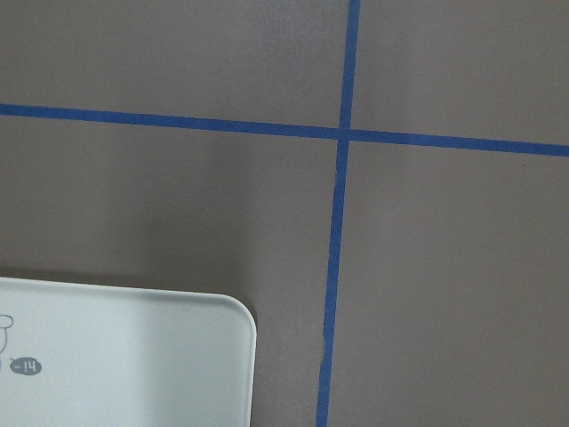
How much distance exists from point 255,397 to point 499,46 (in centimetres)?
38.1

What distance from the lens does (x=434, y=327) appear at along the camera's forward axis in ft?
1.203

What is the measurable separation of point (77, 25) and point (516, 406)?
20.52 inches

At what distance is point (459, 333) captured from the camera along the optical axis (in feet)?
1.202

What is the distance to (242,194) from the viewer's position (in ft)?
1.205

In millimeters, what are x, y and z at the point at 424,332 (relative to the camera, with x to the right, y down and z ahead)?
(125, 108, 367)

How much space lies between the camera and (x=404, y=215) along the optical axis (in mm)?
367

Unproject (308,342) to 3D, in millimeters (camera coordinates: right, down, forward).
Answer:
(22, 116, 367)

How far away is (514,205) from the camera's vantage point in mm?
365

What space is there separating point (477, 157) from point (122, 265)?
1.090 feet

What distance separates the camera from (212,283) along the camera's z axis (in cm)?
36.8

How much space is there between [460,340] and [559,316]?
92mm

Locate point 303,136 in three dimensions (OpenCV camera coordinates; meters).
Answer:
(0.017, -0.067, 0.367)

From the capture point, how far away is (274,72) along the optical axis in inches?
14.44

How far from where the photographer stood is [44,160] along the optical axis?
1.207 ft

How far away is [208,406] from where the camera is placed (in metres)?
0.365

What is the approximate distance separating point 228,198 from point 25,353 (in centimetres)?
22.8

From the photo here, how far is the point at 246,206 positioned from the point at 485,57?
0.252m
